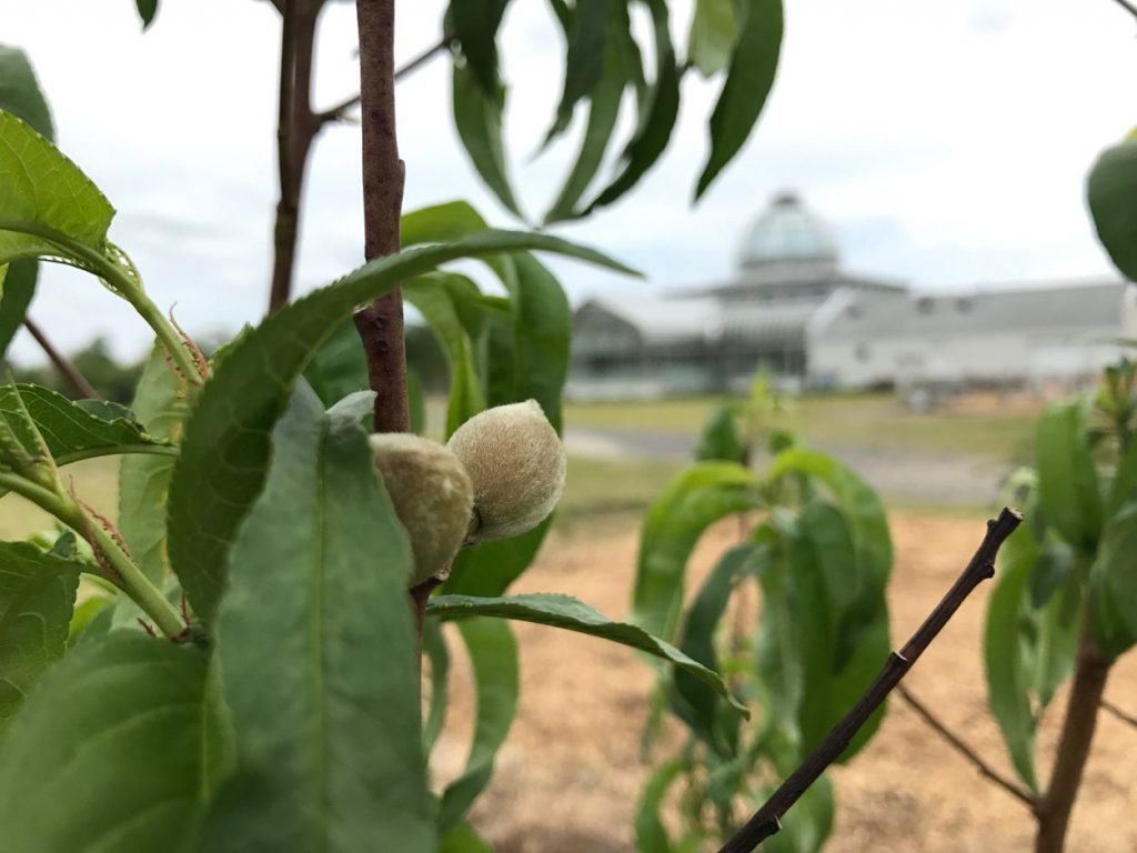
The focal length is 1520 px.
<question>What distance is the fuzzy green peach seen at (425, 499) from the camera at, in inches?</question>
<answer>12.8 inches</answer>
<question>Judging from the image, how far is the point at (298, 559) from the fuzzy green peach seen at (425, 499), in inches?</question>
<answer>1.3 inches</answer>
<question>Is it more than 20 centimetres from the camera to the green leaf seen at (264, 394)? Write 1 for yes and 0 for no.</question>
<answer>1</answer>
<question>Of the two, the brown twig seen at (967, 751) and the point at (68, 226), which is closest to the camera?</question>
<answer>the point at (68, 226)</answer>
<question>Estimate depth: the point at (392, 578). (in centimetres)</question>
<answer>30.2 centimetres</answer>
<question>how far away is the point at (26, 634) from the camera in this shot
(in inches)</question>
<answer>14.3 inches</answer>
